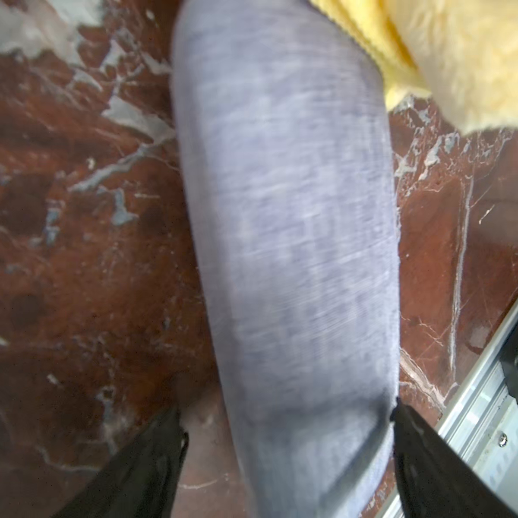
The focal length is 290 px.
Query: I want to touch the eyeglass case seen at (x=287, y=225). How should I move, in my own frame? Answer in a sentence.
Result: Reaching the eyeglass case seen at (x=287, y=225) means the fingers travel 0.0 inches to the right, 2.5 inches up and 0.0 inches back.
